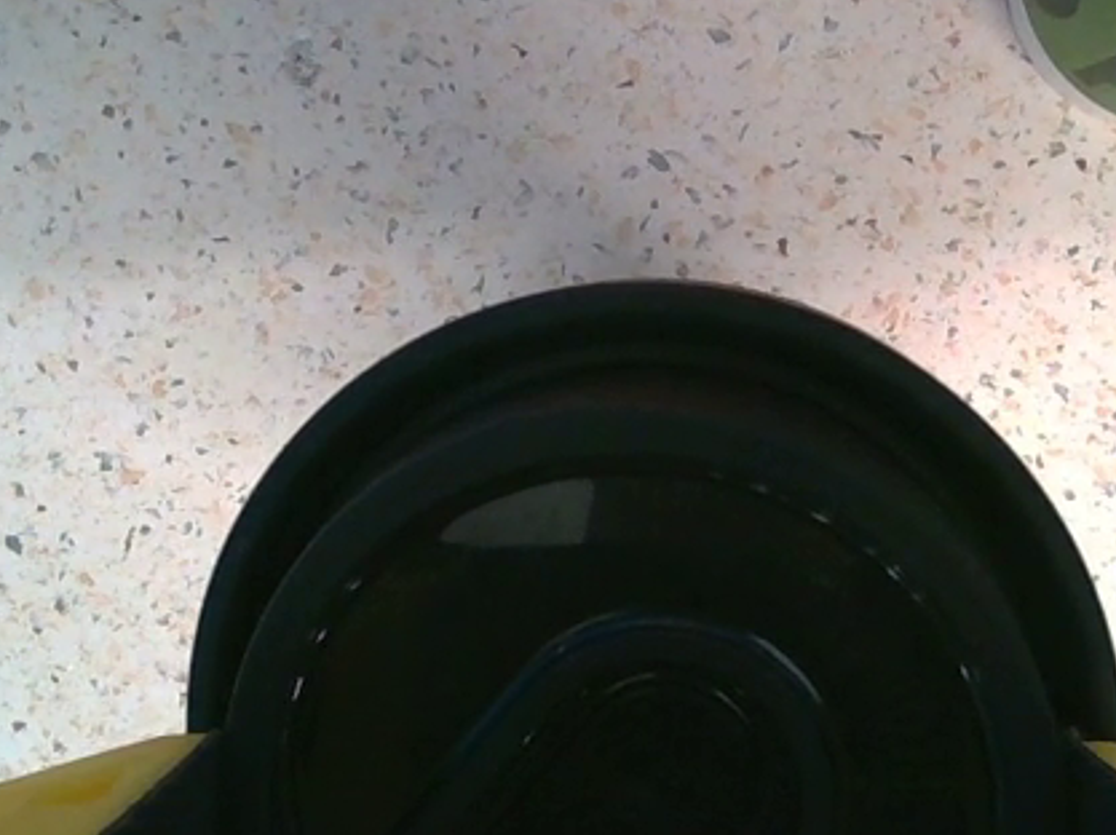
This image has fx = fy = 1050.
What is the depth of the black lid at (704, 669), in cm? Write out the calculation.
True size ~ 8.4 cm
Opposite edges: (193, 672), (1111, 667)
Size in pixels = sqrt((1111 - 193)**2 + (672 - 667)**2) = 918 px
Distance from the camera = focal length * true size / size in pixels = 1050 * 8.4 / 918 = 9.6 cm
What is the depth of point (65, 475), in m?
0.215
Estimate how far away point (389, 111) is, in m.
0.204
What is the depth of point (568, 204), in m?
0.205
